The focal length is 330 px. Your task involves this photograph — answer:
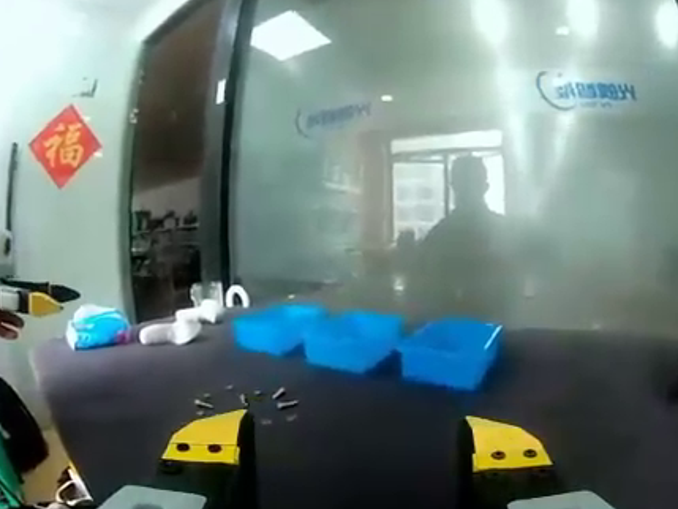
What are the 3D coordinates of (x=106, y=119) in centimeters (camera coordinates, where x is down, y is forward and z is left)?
(-74.5, 141.5, 129.6)

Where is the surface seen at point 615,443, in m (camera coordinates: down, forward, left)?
(0.184, 0.201, -0.264)

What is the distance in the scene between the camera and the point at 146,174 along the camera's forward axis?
4.967 ft

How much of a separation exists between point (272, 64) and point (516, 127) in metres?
0.772

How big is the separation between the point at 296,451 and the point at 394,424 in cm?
11.0

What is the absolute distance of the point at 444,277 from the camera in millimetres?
714

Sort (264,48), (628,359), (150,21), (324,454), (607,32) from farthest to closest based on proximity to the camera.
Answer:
(150,21), (264,48), (607,32), (628,359), (324,454)

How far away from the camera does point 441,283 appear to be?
0.718m

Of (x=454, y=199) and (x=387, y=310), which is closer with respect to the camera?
(x=454, y=199)

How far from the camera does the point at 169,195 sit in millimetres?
1402

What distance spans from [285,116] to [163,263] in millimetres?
1038

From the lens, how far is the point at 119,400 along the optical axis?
34.1cm

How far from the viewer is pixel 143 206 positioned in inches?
60.89

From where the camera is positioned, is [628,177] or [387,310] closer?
[628,177]

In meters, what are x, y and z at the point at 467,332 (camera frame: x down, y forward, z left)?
(0.130, 0.516, -0.211)

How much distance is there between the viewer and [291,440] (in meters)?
0.298

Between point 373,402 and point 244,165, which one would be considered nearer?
point 373,402

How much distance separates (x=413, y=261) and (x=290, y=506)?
61.6cm

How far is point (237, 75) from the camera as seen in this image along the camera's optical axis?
3.365ft

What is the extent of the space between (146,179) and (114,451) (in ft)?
5.278

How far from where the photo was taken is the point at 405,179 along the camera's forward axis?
2.455ft

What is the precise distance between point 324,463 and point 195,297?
2.257ft

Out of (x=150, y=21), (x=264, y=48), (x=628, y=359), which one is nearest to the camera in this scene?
(x=628, y=359)
